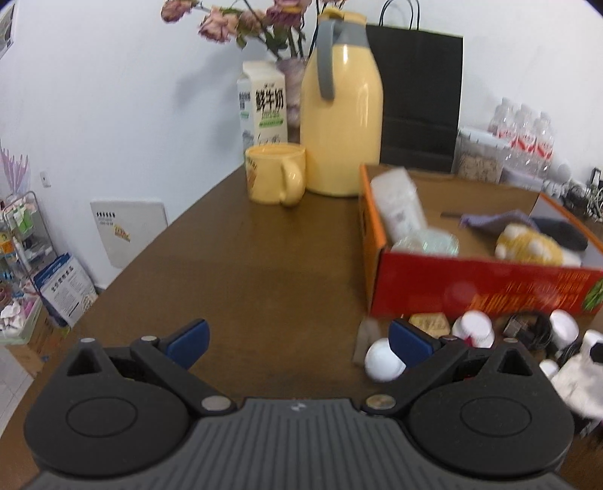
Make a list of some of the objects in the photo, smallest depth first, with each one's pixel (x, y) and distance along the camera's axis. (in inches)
1. white ball: [381, 365], 7.0 in
2. white round container: [476, 325], 7.6 in
3. red cardboard box: [397, 284], 8.1 in
4. yellow plush toy: [521, 243], 9.8 in
5. purple cloth: [495, 224], 12.4 in
6. yellow thermos jug: [342, 96], 14.5 in
7. yellow mug: [275, 173], 15.8 in
8. black paper bag: [420, 71], 17.0 in
9. white milk carton: [261, 86], 17.7 in
10. pink flower vase: [293, 69], 18.1 in
11. clear plastic jar: [480, 155], 18.6 in
12. clear plastic bottle: [524, 146], 19.1 in
13. clear plastic bottle: [506, 130], 19.1 in
14. clear plastic bottle: [501, 109], 19.2 in

